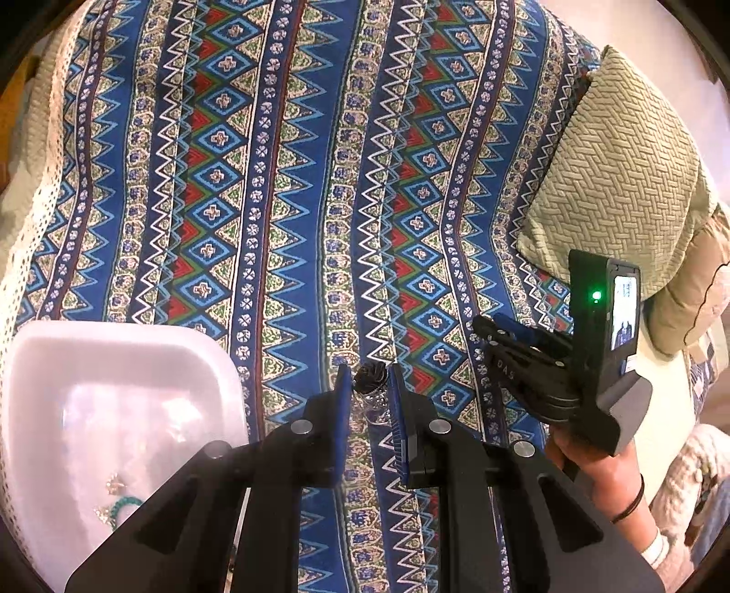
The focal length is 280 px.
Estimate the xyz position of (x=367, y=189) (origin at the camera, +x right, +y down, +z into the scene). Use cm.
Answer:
(0.3, -11.1, 25.8)

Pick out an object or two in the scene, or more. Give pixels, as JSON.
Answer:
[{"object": "dark tasselled chain", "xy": [371, 381]}]

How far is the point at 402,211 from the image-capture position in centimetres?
27.9

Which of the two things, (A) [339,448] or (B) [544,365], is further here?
(B) [544,365]

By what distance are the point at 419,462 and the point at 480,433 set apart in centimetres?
18.2

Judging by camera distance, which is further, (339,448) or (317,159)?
(317,159)

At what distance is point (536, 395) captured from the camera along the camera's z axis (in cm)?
13.6

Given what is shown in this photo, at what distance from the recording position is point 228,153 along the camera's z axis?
206 mm

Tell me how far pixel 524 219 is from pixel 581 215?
0.278 feet

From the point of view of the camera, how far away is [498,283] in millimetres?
290

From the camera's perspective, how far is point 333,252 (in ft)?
0.848

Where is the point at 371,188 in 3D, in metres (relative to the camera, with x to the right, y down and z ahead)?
(0.007, -0.112, 0.259)

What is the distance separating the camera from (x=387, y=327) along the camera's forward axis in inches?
9.33

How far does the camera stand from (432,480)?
0.211 feet

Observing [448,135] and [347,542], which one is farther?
[448,135]

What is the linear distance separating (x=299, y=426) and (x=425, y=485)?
0.134 ft

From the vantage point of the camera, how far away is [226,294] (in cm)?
21.9

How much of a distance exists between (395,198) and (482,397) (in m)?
0.210
